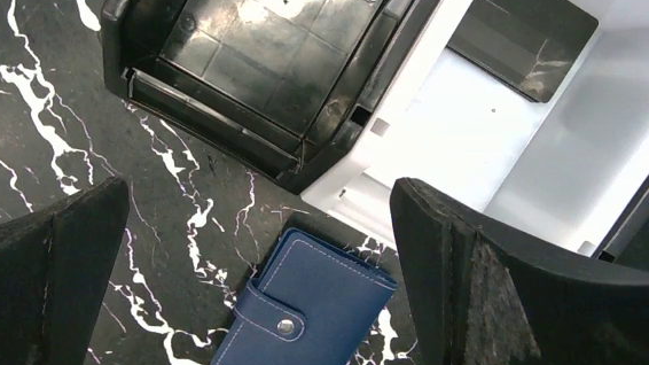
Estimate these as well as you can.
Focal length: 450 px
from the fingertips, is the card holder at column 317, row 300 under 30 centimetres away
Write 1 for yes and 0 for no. 1
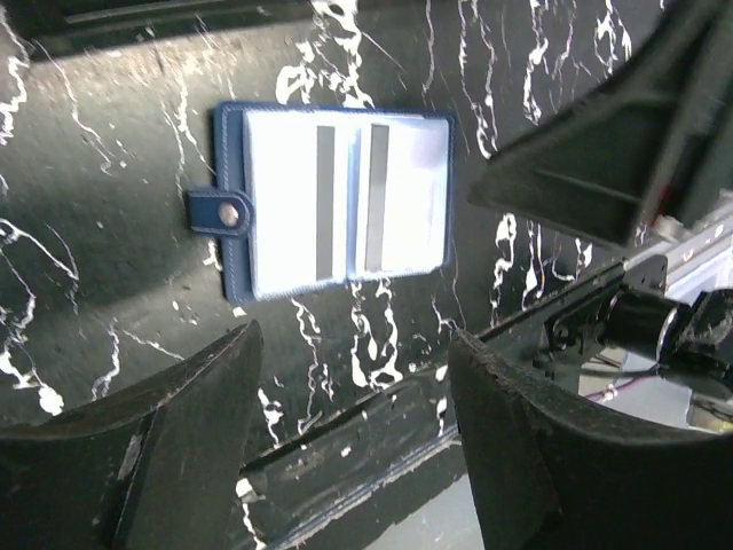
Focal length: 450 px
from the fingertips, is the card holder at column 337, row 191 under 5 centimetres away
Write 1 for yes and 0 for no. 0
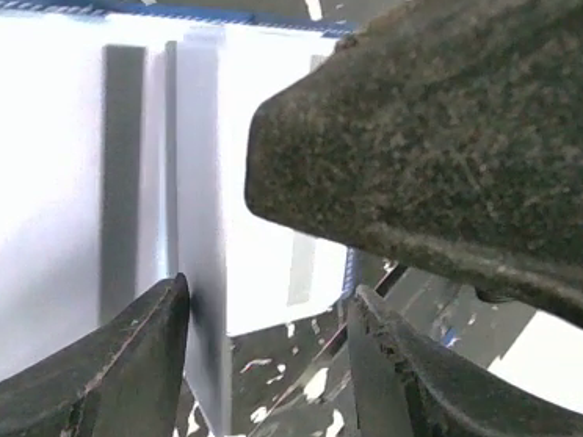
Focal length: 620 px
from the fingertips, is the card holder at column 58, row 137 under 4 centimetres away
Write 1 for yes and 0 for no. 0
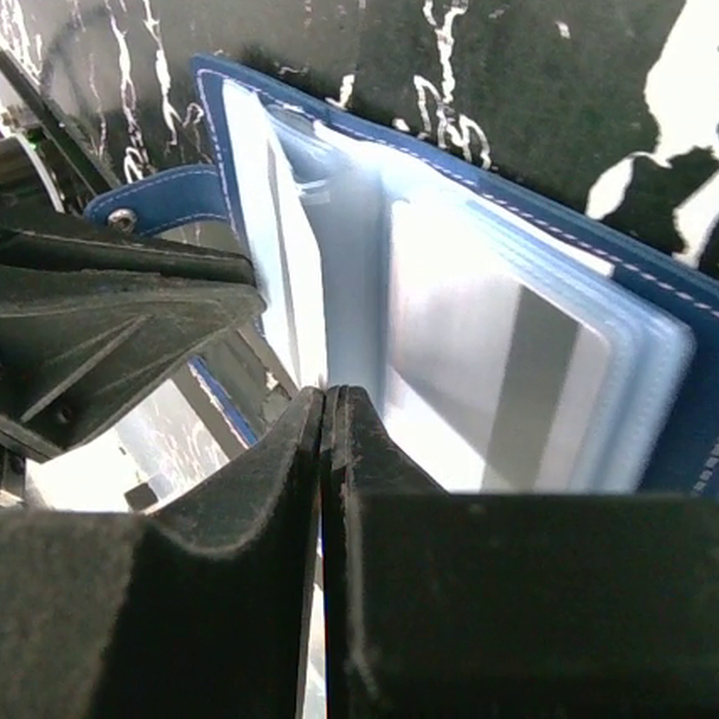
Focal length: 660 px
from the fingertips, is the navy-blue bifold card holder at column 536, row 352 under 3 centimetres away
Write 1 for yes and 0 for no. 0
